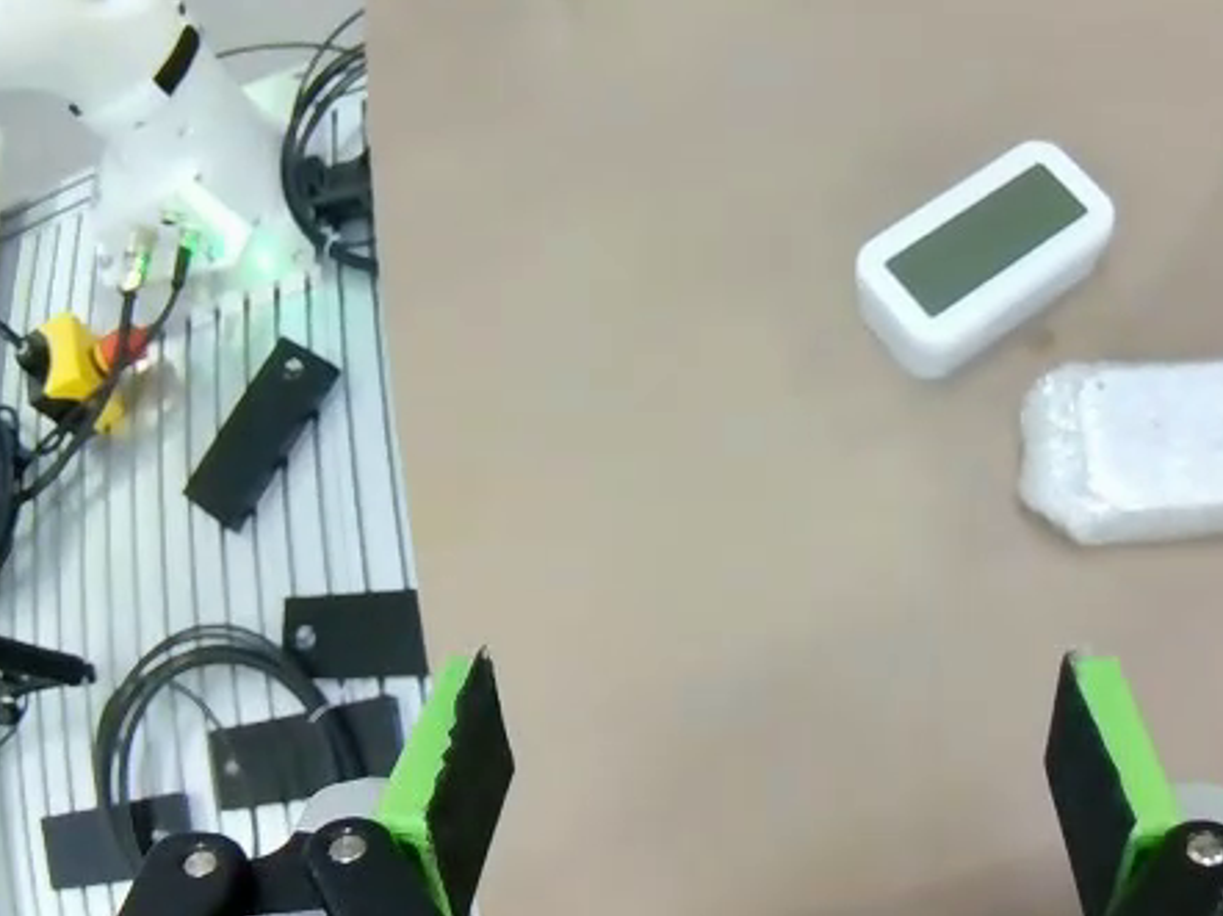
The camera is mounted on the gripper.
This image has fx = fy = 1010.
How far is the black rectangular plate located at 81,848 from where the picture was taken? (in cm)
59.6 cm
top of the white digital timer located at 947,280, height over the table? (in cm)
4.6 cm
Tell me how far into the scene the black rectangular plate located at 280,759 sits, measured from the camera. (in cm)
61.2 cm
